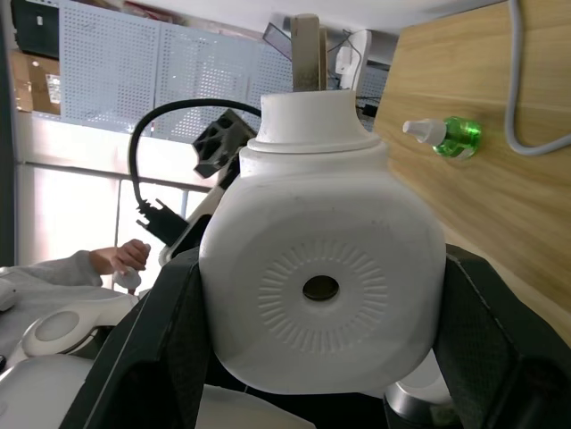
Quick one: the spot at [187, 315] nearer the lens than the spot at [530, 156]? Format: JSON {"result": true}
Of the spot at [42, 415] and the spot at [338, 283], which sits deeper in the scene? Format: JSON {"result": "spot at [42, 415]"}
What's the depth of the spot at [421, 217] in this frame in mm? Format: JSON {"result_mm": 75}
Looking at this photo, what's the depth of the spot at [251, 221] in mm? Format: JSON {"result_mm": 73}
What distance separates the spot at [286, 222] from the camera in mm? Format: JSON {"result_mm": 72}
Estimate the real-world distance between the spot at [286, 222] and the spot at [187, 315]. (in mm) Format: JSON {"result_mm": 28}
